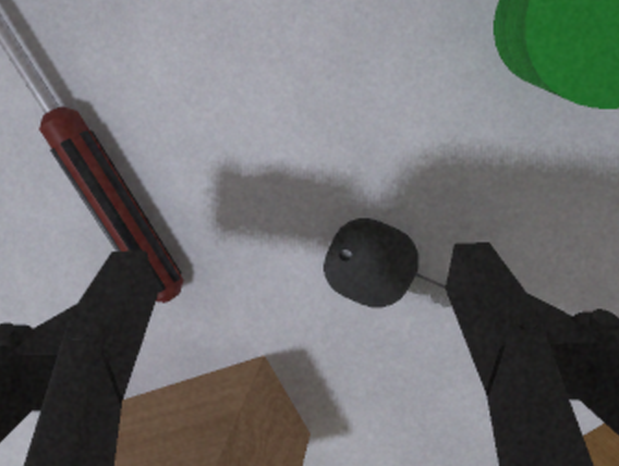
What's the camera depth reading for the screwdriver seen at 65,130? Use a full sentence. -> The screwdriver seen at 65,130 lies at roughly 14.4 cm from the camera.
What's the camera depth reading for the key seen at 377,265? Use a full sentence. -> The key seen at 377,265 lies at roughly 15.1 cm from the camera.
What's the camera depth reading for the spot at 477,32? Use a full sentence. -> The spot at 477,32 lies at roughly 12.4 cm from the camera.
